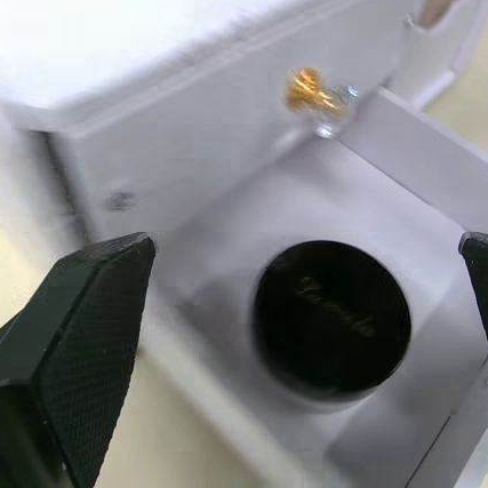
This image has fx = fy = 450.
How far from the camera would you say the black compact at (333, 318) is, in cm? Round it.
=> 14
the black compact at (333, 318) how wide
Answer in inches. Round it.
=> 2
